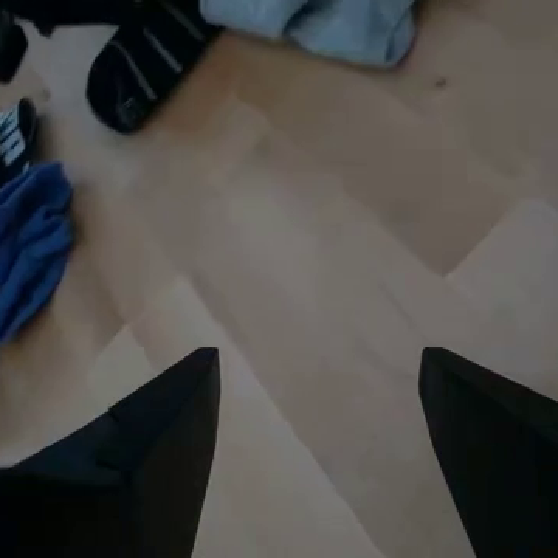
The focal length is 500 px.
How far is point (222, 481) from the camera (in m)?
0.23
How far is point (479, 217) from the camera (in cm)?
19.3
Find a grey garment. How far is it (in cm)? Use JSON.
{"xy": [358, 31], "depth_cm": 22.2}
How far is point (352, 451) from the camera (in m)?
0.20
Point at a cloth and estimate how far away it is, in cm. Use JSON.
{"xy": [17, 227], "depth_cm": 29.6}
